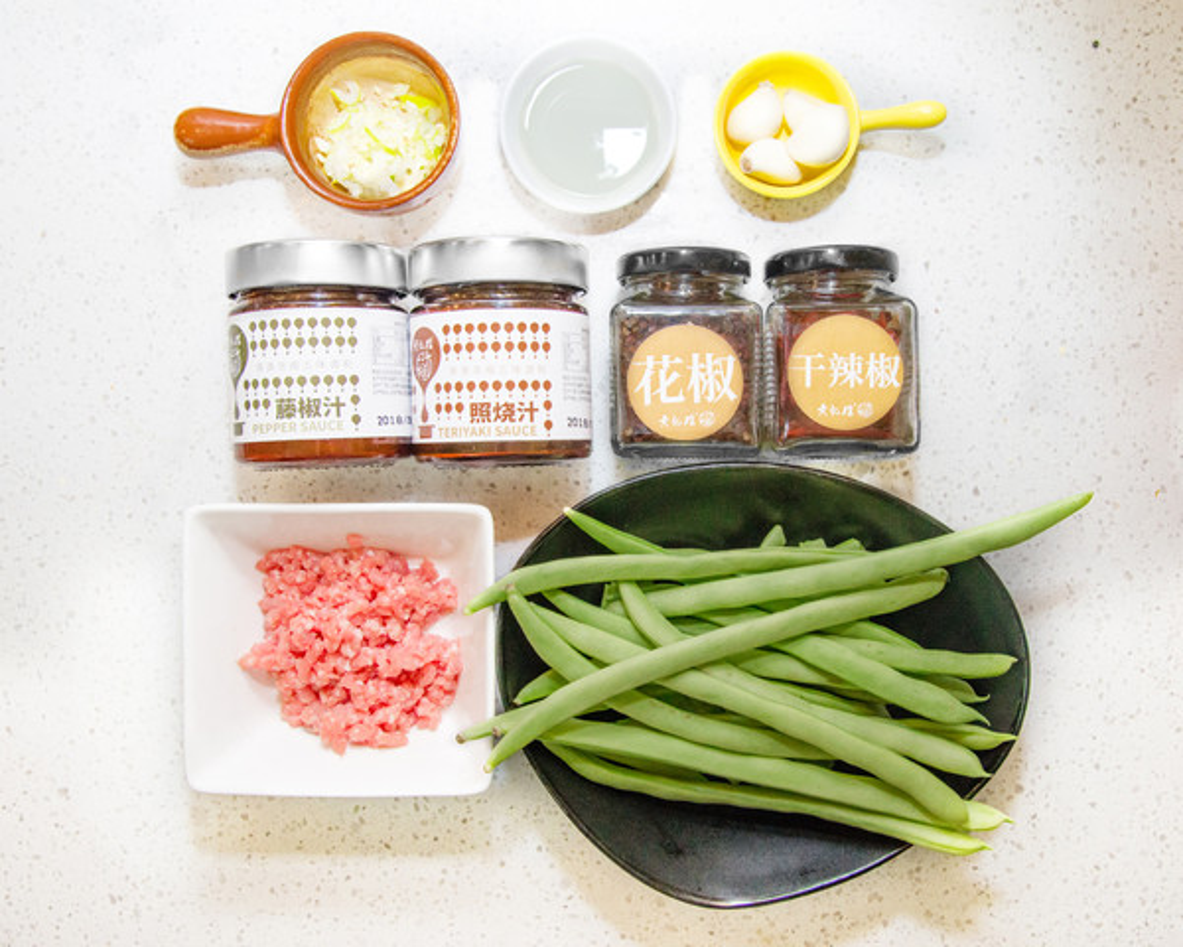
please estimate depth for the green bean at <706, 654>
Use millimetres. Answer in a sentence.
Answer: Seen from the camera, the green bean at <706, 654> lies at a depth of 486 millimeters.
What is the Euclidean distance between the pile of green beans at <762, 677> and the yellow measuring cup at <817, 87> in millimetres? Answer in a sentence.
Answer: The direct distance between the pile of green beans at <762, 677> and the yellow measuring cup at <817, 87> works out to 248 millimeters.
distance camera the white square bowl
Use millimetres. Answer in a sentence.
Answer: The image puts the white square bowl at a depth of 537 millimeters.
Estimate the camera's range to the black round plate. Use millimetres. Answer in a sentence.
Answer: The camera sees the black round plate at a depth of 526 millimeters.
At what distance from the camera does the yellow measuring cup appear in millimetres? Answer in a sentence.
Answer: Looking through the camera, the yellow measuring cup is about 553 millimeters away.
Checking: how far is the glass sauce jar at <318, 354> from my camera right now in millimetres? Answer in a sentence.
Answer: In camera coordinates, the glass sauce jar at <318, 354> has a depth of 498 millimeters.
